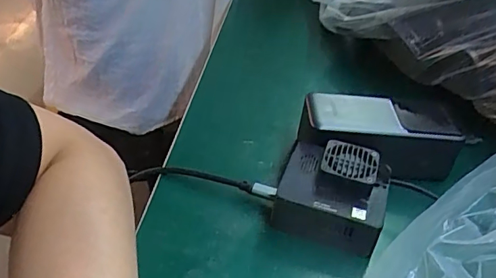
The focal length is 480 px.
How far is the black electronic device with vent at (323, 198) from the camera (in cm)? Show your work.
Endpoints: (278, 185), (384, 216)
Physical size ≈ 8.4 cm
Size in pixels = √((384 - 278)² + (216 - 185)²) = 110 px
Distance = focal length · physical size / size in pixels = 480 · 8.4 / 110 = 36.7 cm
